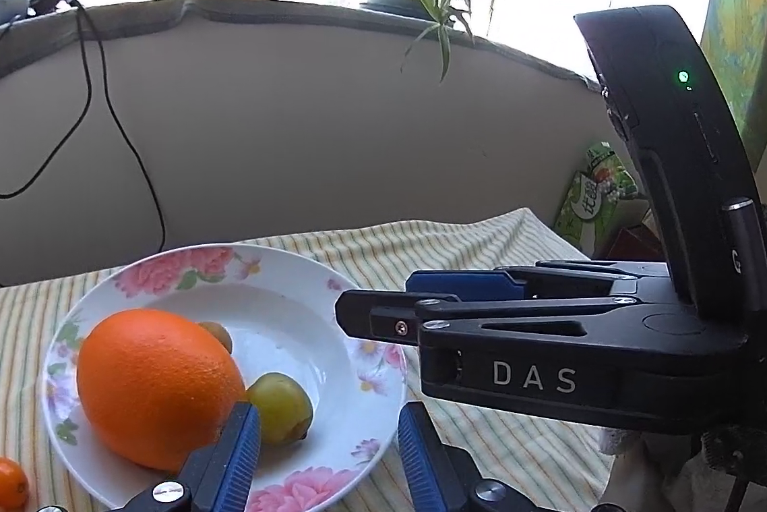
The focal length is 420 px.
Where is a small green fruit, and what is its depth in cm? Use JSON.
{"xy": [281, 408], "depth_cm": 17.2}
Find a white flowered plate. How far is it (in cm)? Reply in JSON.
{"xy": [311, 297], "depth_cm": 24.3}
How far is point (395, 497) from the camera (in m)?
0.176
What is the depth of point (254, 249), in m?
0.255
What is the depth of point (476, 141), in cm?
57.5
